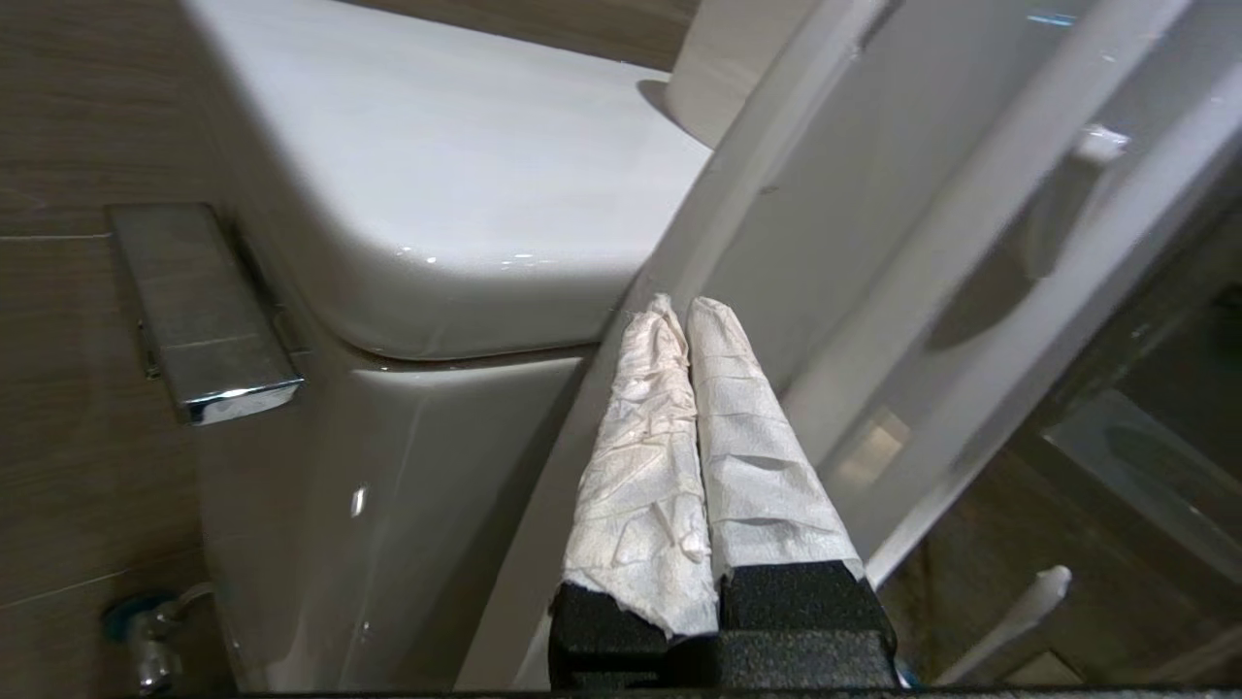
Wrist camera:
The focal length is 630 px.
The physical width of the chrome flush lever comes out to 3 cm.
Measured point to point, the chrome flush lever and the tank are 6 cm apart.
